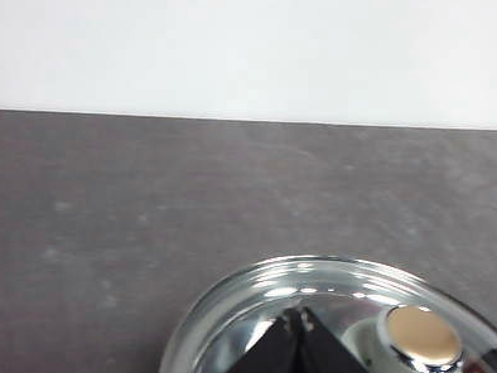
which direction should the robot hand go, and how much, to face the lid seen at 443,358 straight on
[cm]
Right by 6.8 cm, then down by 8.6 cm.
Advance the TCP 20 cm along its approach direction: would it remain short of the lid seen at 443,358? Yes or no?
No.
